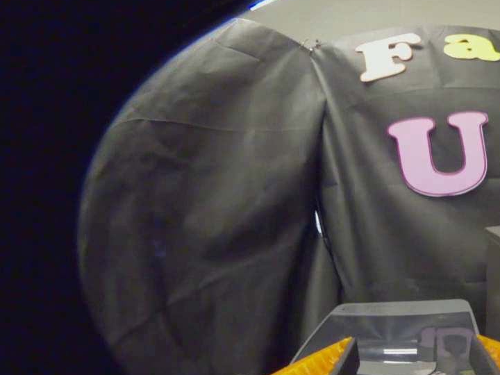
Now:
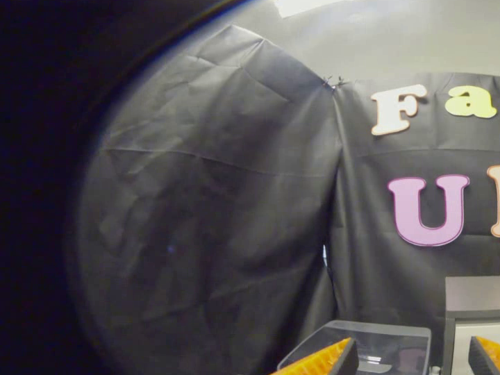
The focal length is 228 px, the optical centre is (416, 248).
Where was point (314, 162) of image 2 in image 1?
[294, 116]
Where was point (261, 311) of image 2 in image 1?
[244, 308]
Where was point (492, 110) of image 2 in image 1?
[497, 55]
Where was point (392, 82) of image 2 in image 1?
[378, 36]
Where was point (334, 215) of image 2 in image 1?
[324, 173]
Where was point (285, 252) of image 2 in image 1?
[265, 223]
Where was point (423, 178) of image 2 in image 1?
[431, 117]
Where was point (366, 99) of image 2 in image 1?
[350, 52]
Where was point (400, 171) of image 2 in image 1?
[401, 114]
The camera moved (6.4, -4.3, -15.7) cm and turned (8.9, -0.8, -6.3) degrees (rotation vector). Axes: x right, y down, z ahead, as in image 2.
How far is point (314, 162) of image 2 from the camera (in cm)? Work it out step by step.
Match in image 1: (294, 116)
Lens distortion: too large to triangulate
Estimated depth ≈ 67.4 cm
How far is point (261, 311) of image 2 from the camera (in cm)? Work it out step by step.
Match in image 1: (244, 308)
Lens distortion: too large to triangulate
Estimated depth ≈ 46.6 cm
